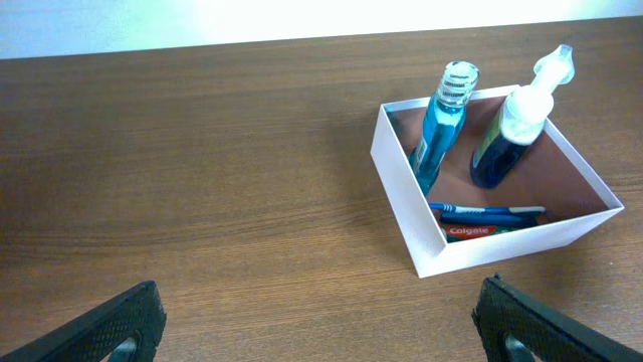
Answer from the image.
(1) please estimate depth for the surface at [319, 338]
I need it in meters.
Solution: The depth is 0.334m.
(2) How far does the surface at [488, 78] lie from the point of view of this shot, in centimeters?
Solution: It's about 58.0cm away.
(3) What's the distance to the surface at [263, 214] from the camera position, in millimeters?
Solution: 415mm.
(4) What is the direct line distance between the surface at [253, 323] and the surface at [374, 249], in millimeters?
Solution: I'd say 157mm.
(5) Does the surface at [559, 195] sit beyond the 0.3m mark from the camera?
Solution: yes
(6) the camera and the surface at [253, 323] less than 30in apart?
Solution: yes
